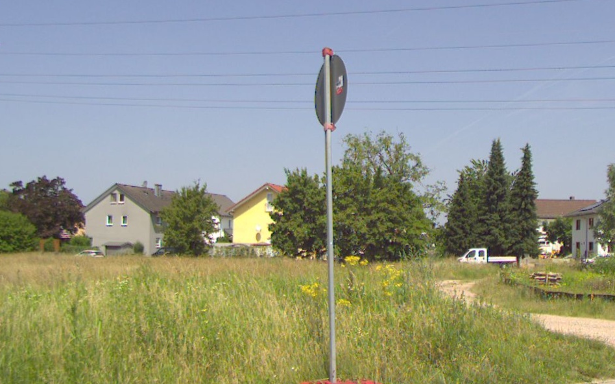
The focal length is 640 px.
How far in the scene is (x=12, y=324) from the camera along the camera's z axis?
6.01 metres

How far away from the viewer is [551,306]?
49.7 ft

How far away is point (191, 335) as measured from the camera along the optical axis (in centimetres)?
598

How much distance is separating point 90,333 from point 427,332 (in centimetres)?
348

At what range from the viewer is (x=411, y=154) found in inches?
2934

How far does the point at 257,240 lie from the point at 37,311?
240 ft

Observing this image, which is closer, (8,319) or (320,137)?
(320,137)

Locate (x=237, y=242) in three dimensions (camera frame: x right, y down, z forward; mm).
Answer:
(-8069, 5693, 74893)

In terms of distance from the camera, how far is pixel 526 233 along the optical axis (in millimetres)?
68161

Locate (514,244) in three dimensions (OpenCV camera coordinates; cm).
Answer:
(2262, 544, 6828)

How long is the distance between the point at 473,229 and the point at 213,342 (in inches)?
2572

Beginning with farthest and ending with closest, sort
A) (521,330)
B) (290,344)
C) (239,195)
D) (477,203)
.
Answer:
(239,195) > (477,203) > (521,330) > (290,344)

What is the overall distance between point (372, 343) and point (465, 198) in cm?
6491

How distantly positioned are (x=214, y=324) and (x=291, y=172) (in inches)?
2057

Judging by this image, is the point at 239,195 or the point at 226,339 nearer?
the point at 226,339

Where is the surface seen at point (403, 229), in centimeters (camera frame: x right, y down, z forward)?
(853, 314, 5552)

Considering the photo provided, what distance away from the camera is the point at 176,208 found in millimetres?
64969

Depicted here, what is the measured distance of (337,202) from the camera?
203 feet

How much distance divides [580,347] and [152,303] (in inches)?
192

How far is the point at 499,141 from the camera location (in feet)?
228

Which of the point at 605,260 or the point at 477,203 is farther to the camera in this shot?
the point at 477,203

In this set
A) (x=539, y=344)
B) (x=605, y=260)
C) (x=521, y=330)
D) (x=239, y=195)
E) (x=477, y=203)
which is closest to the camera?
(x=539, y=344)

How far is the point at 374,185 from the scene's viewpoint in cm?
5648
